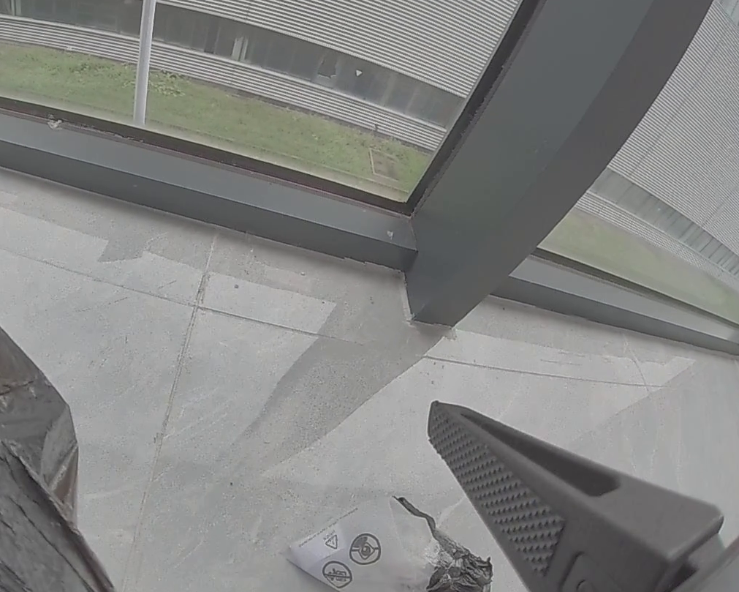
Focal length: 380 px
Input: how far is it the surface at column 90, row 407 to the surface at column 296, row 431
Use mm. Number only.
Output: 184
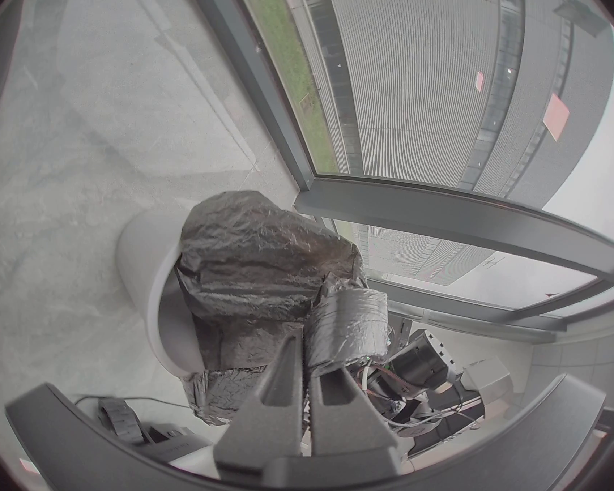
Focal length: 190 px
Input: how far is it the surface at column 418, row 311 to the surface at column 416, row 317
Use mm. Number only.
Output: 75
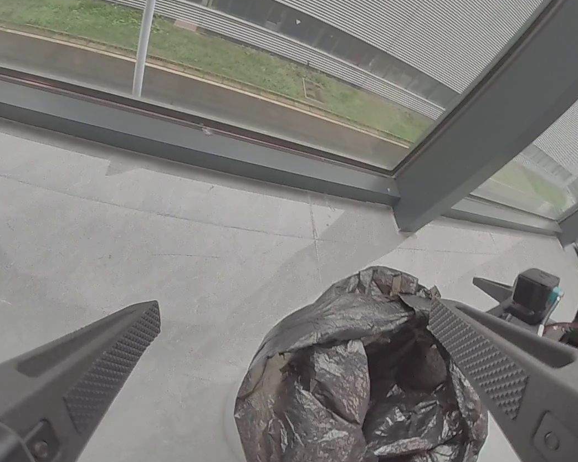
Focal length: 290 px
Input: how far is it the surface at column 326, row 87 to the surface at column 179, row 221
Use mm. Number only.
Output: 371
